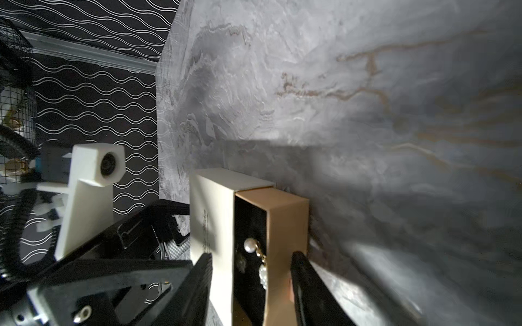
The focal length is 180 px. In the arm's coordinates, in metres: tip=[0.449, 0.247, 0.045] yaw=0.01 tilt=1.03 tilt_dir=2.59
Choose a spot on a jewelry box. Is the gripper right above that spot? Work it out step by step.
Jewelry box: at (214, 226)
Where the gripper would land: (254, 263)
Error right in the picture: about -0.053 m
Error up in the picture: about 0.004 m
Picture right, in the arm's axes = (cos(yaw), sin(yaw)) = (cos(0.01), sin(0.01)) = (1.000, 0.010)
Picture up, in the arm's axes = (-sin(yaw), cos(yaw)) = (-0.010, 1.000)
Move = error right * picture right + error up * picture up = -0.053 * (1.000, 0.010) + 0.004 * (-0.010, 1.000) = (-0.053, 0.003) m
New position = tip + move = (0.449, 0.247) + (-0.053, 0.003) = (0.396, 0.250) m
Length of the move = sqrt((-0.053)^2 + 0.003^2) = 0.053 m
Lined up (within 0.02 m)? 0.053 >= 0.02, so no
